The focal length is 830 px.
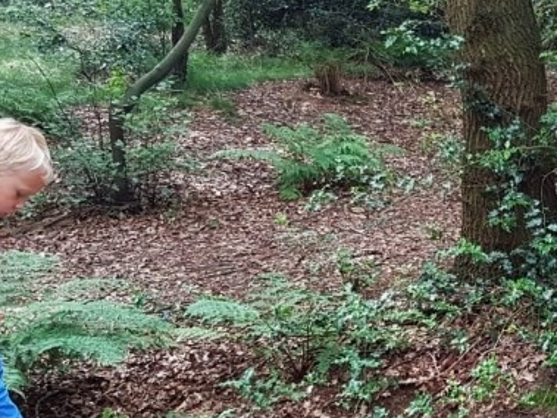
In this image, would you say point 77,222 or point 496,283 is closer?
point 496,283

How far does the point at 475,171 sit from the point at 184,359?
99.8 inches

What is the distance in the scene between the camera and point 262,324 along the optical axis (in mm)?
5655

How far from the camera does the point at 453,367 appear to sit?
5210 millimetres

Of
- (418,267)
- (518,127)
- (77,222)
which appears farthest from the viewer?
(77,222)

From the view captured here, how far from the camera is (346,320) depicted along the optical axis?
18.6 ft

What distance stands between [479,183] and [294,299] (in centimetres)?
154

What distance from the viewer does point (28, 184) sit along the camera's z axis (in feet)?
10.6

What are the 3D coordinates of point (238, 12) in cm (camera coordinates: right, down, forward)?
(-79, -409, 1796)

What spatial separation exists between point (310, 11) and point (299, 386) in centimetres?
1278

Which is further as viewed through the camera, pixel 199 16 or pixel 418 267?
pixel 199 16

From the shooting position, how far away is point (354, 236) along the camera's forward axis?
27.6 ft

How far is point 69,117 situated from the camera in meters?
10.8

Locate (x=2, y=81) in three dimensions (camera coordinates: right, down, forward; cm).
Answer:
(-377, -173, 1210)

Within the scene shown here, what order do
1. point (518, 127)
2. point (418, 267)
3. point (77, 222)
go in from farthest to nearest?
point (77, 222), point (418, 267), point (518, 127)

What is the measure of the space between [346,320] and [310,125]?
22.2ft

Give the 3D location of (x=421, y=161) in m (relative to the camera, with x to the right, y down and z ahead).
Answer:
(1.92, -0.64, 11.03)

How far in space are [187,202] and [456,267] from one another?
486cm

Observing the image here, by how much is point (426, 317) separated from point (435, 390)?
28.0 inches

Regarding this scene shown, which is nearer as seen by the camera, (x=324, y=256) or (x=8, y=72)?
(x=324, y=256)

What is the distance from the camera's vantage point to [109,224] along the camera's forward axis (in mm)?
9717

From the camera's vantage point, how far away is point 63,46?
11.2 metres

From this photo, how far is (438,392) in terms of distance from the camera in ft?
16.6
